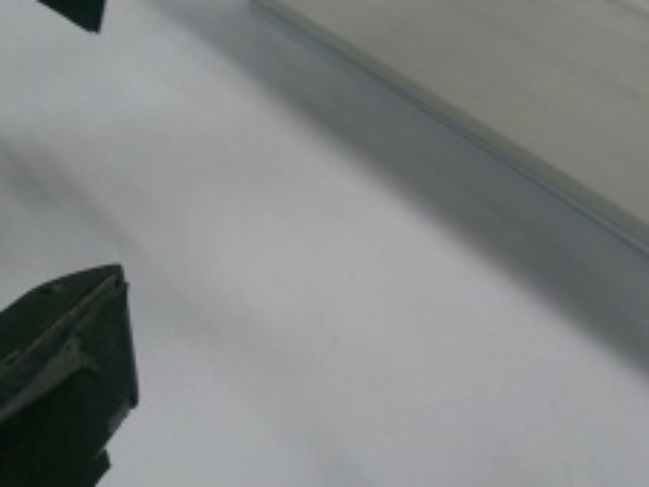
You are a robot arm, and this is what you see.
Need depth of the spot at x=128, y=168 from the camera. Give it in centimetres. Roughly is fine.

29 centimetres

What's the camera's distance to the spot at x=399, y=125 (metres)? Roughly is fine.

0.30 metres

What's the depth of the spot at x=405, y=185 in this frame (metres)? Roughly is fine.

0.27 metres

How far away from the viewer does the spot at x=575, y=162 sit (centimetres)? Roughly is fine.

25 centimetres

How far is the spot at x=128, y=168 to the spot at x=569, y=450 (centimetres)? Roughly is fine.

22 centimetres

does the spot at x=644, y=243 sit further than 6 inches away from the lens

yep

